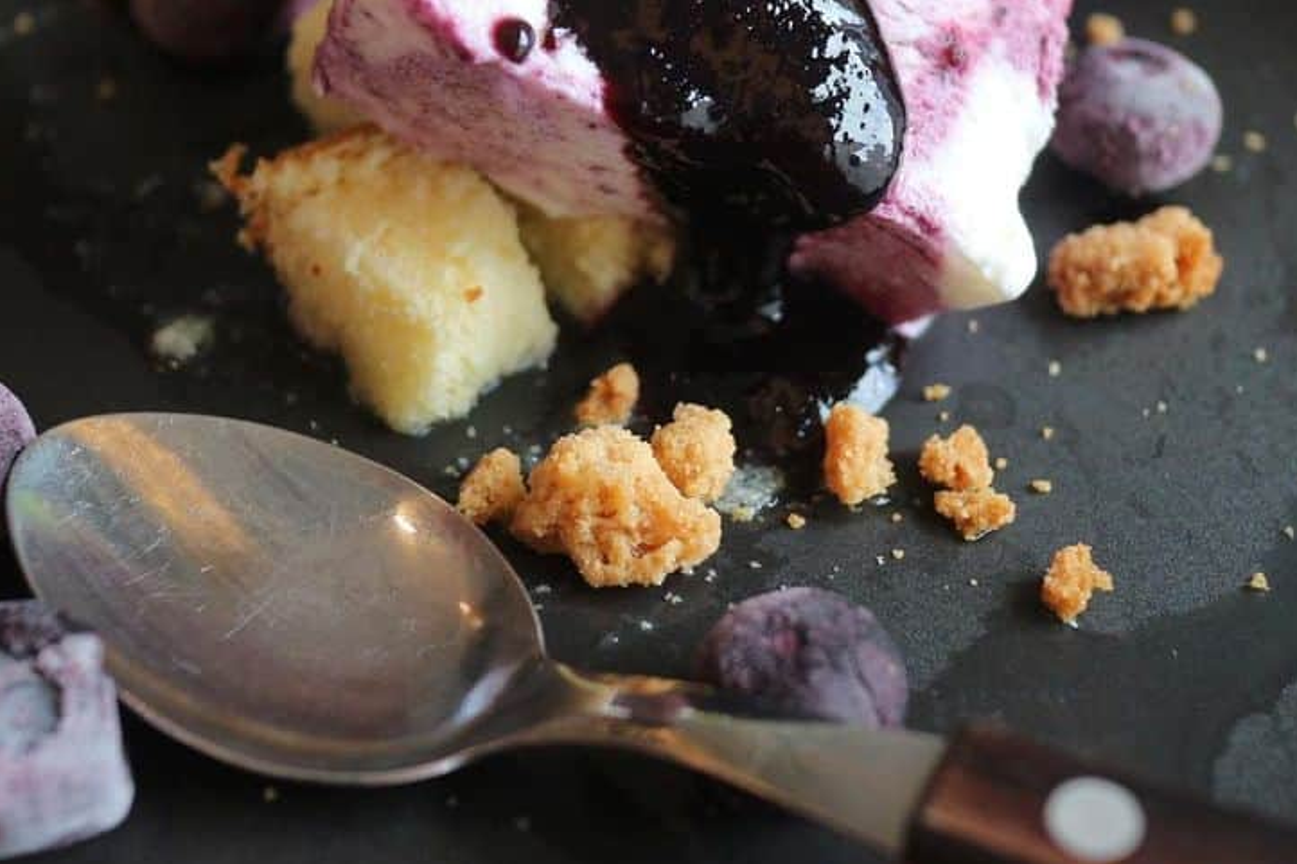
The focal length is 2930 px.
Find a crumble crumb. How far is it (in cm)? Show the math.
Pixel: (613, 511)
Edges: (529, 478), (714, 552)
Apparent size = sqrt((714 - 529)**2 + (552 - 478)**2) = 199 px
Real size ~ 1.4 cm
Depth = focal length * real size / apparent size = 2930 * 1.4 / 199 = 20.6 cm
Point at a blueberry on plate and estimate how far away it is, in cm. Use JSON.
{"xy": [13, 731], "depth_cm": 19.3}
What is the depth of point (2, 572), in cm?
21.3
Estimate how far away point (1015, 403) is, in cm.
22.7
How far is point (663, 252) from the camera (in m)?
0.233
